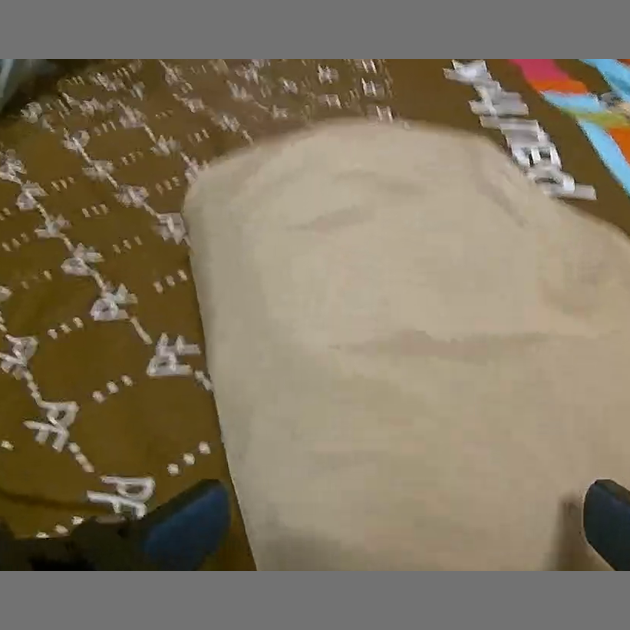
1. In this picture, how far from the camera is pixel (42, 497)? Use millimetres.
224 mm
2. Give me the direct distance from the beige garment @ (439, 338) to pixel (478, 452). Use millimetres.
45 mm
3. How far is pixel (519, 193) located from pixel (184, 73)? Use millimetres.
576 mm
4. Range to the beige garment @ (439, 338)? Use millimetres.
179 mm
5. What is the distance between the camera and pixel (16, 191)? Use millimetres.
479 mm
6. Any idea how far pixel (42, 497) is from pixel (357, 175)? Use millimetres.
207 mm
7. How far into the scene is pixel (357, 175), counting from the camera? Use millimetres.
262 mm
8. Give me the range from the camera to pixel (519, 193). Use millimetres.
288 mm
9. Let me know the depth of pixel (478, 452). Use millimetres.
146 mm
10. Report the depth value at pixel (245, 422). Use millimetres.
178 mm
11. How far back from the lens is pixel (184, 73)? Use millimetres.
710 mm
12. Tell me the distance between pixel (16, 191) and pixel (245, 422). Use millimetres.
429 mm
